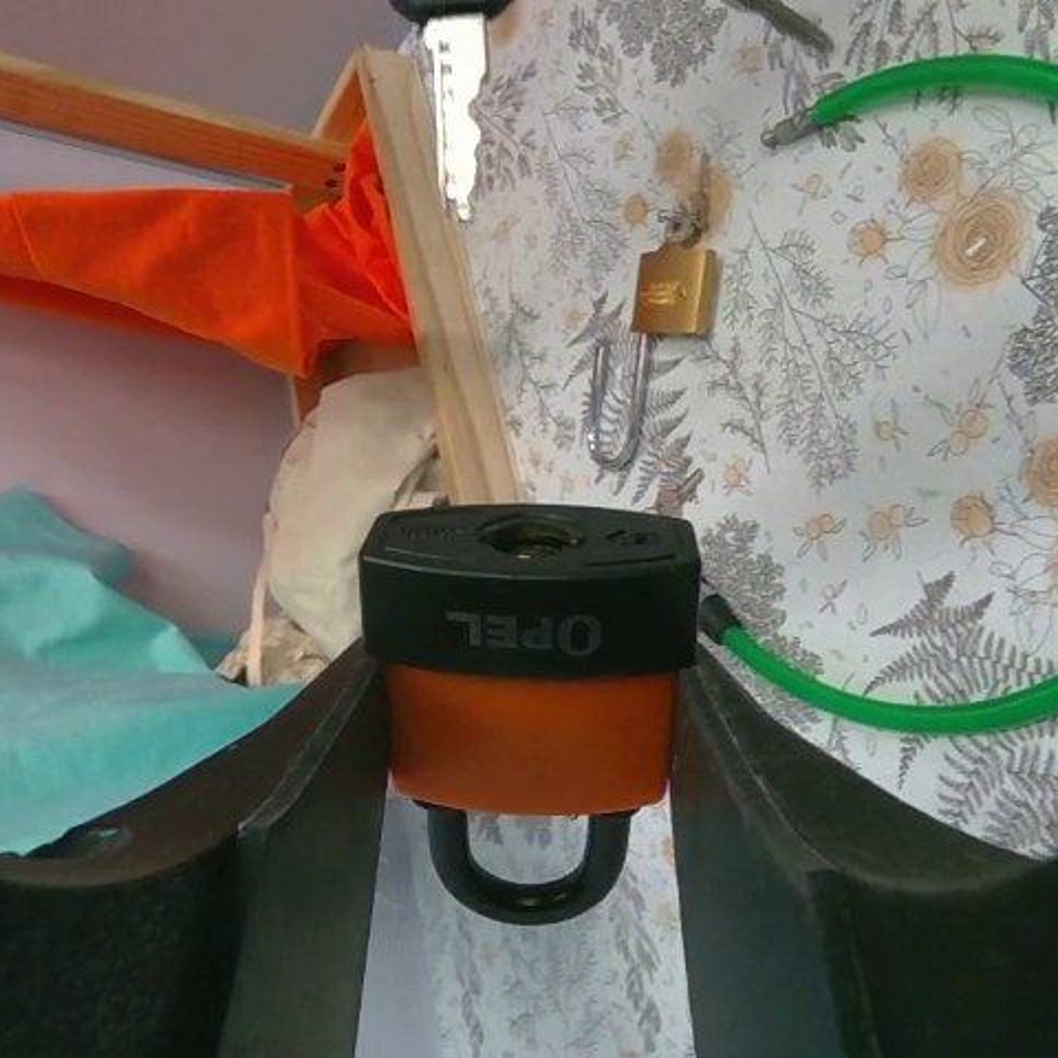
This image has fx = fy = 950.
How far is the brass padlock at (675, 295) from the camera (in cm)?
50.7
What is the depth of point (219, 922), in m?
0.07
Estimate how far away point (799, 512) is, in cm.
46.6
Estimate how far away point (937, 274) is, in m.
0.41
